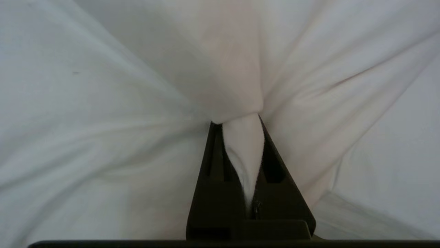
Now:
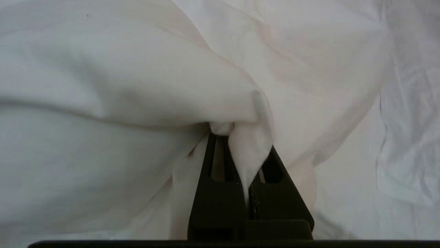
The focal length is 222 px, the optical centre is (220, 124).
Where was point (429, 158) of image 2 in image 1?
out of view
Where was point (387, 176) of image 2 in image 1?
out of view
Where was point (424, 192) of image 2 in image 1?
out of view
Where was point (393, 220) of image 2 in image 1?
out of view
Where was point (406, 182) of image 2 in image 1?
out of view
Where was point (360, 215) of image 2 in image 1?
out of view
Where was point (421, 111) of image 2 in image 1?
out of view
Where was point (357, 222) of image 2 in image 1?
out of view
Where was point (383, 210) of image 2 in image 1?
out of view
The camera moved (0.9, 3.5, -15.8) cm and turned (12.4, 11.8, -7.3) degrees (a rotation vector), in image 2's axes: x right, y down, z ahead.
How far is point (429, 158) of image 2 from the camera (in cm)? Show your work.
Match in image 1: out of view, so can't triangulate
Depth ≈ 40.4 cm
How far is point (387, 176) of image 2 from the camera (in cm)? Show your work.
Match in image 1: out of view, so can't triangulate
Depth ≈ 41.8 cm
